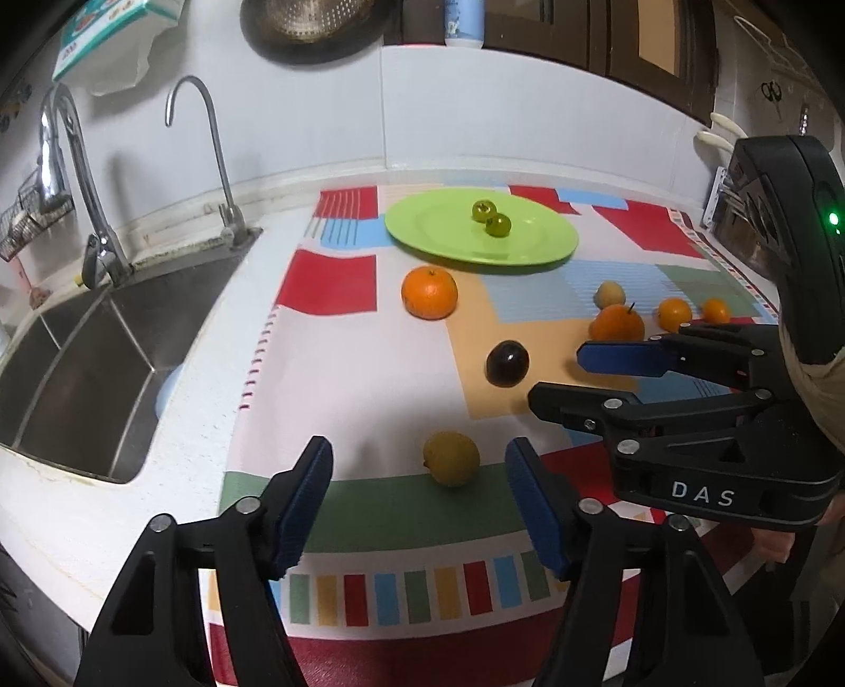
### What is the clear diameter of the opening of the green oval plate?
19.3 cm

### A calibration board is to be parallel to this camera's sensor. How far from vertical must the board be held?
43°

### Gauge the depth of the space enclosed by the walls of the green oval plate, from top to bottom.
1.5 cm

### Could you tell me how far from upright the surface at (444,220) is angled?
86°

